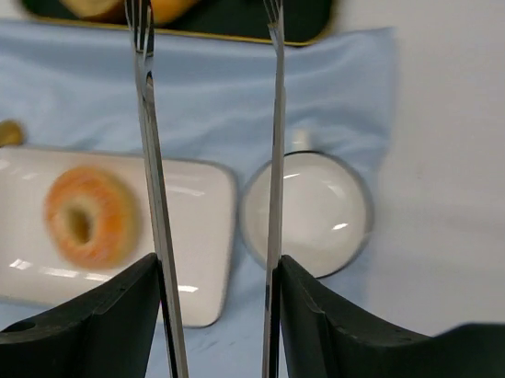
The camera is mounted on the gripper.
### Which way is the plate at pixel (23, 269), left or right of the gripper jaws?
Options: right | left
left

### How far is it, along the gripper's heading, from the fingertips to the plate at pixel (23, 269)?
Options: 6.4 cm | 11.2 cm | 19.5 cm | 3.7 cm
11.2 cm

